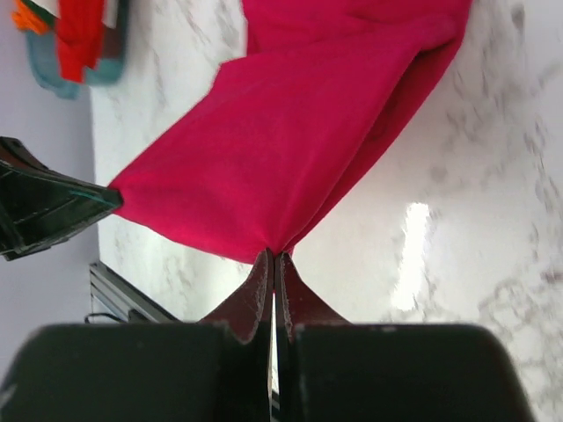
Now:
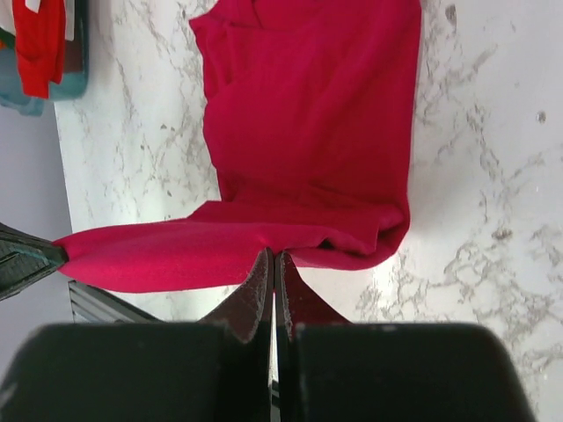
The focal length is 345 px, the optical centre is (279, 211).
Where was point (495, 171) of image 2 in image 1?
[553, 204]
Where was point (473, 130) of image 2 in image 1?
[531, 153]
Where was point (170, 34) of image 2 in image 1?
[206, 26]
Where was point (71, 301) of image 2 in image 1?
[91, 283]
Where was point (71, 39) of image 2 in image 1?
[113, 26]
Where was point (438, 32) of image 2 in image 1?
[500, 38]
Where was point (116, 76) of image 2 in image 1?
[151, 66]
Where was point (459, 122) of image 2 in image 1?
[515, 143]
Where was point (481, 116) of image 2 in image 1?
[542, 137]
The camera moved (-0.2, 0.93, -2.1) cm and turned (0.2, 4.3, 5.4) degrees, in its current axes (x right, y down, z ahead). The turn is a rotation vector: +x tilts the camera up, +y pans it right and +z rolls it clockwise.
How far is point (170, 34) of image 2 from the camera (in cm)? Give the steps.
In image 1: (206, 26)
Lens distortion: small
Without the rotation = (206, 26) rotated by (-0.2, -4.3, -5.4) degrees = (161, 33)
Parallax in x = 161 − 170 = -9 px, too small to triangulate
Estimated depth ≈ 42.4 cm
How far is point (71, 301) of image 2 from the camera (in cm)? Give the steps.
In image 1: (91, 283)
Lens distortion: small
Without the rotation = (91, 283) rotated by (-0.2, -4.3, -5.4) degrees = (64, 307)
Parallax in x = 64 − 71 = -7 px, too small to triangulate
Estimated depth ≈ 78.8 cm
